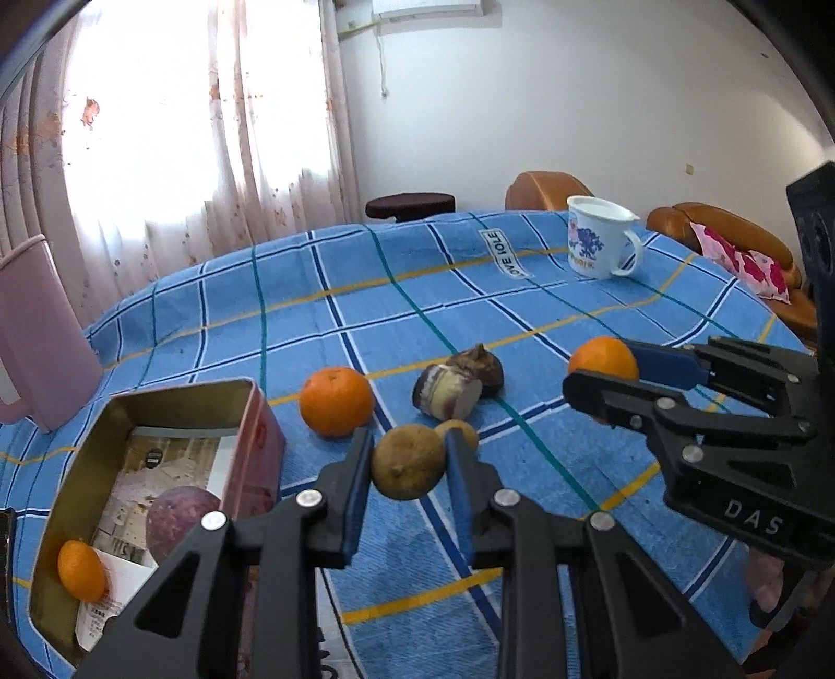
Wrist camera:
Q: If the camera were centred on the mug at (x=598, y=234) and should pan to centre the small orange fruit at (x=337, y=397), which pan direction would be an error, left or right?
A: right
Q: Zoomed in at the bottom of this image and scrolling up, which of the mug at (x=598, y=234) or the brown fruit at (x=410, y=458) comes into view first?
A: the brown fruit
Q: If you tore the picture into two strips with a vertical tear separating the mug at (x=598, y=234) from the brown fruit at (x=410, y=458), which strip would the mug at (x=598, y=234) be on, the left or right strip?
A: right
